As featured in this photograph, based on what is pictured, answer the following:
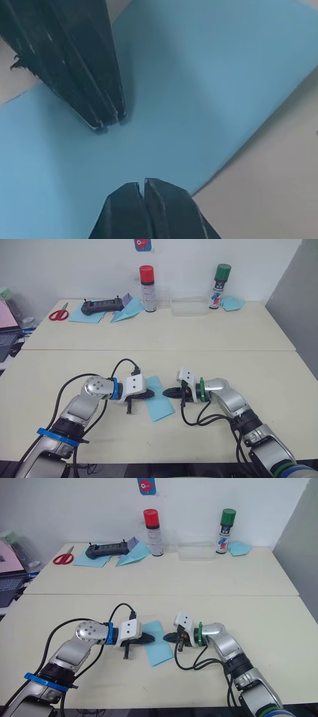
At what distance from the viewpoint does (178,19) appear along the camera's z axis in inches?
5.39

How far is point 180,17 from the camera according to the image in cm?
13.7

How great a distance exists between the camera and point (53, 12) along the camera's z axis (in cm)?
11.0

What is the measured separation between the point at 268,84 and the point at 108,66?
0.148 feet

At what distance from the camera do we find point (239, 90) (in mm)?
117

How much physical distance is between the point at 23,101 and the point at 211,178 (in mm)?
67

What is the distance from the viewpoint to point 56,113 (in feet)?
0.408

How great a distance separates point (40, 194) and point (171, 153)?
0.125 feet

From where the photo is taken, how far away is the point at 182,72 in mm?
125

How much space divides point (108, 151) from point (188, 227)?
1.92 inches

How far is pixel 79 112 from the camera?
113mm

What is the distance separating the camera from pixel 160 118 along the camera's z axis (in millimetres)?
118

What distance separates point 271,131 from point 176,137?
1.03 inches

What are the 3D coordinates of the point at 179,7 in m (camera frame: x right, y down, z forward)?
(0.006, -0.038, 0.140)

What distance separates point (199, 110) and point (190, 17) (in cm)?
3.6

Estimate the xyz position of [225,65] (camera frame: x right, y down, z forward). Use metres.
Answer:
(0.019, -0.016, 0.122)

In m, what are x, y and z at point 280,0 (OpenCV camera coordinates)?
(0.037, -0.037, 0.131)

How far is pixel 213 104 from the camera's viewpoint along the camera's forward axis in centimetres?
11.7
